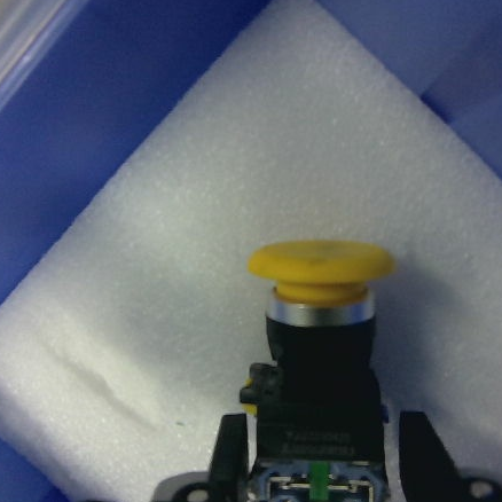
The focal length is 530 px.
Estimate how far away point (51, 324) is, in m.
0.170
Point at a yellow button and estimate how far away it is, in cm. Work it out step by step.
Location: (326, 274)
Opposite edges: (252, 273), (389, 273)
Apparent size = 389 - 252 = 137 px
True size ≈ 3.6 cm
Distance = focal length × true size / apparent size = 530 × 3.6 / 137 = 13.9 cm
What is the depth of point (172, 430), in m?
0.169
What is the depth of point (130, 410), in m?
0.170
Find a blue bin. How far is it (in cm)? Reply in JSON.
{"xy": [76, 65], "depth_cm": 12.9}
